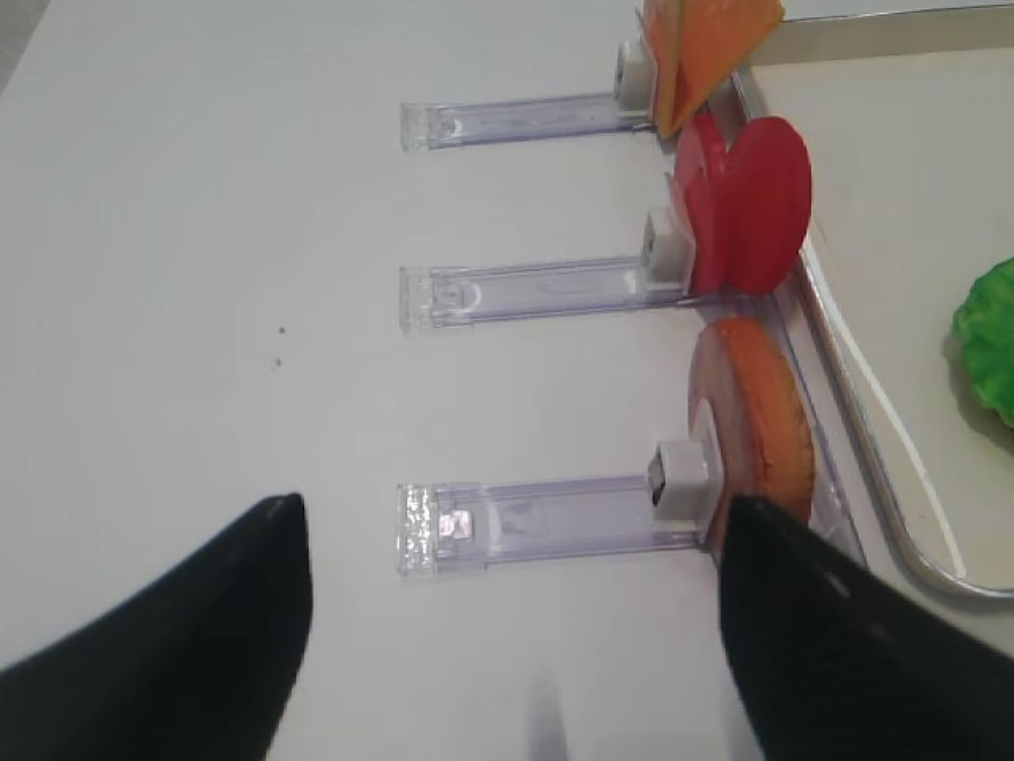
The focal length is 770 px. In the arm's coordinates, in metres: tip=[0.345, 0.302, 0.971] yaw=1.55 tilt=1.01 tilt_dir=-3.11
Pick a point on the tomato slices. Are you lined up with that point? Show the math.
Tomato slices: pixel (748, 205)
Going straight down, the gripper lands at: (559, 747)
Error right in the image: about 0.095 m
Error up in the image: about 0.202 m
Image right, in the arm's axes = (cos(yaw), sin(yaw)) = (cos(1.55), sin(1.55)) = (0.021, 1.000)
Image up, in the arm's axes = (-sin(yaw), cos(yaw)) = (-1.000, 0.021)
Move = error right * image right + error up * image up = 0.095 * (0.021, 1.000) + 0.202 * (-1.000, 0.021) = (-0.200, 0.099) m
Goal = tip + move = (0.345, 0.302) + (-0.200, 0.099) = (0.145, 0.401) m
Length of the move = sqrt((-0.200)^2 + 0.099^2) = 0.223 m
Lined up (within 0.02 m)? 0.223 >= 0.02, so no
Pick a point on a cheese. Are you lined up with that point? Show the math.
Cheese: pixel (705, 38)
Going straight down, the gripper lands at: (559, 747)
Error right in the image: about 0.097 m
Error up in the image: about 0.331 m
Image right, in the arm's axes = (cos(yaw), sin(yaw)) = (cos(1.55), sin(1.55)) = (0.021, 1.000)
Image up, in the arm's axes = (-sin(yaw), cos(yaw)) = (-1.000, 0.021)
Move = error right * image right + error up * image up = 0.097 * (0.021, 1.000) + 0.331 * (-1.000, 0.021) = (-0.329, 0.104) m
Goal = tip + move = (0.345, 0.302) + (-0.329, 0.104) = (0.016, 0.406) m
Length of the move = sqrt((-0.329)^2 + 0.104^2) = 0.345 m
Lined up (within 0.02 m)? 0.345 >= 0.02, so no
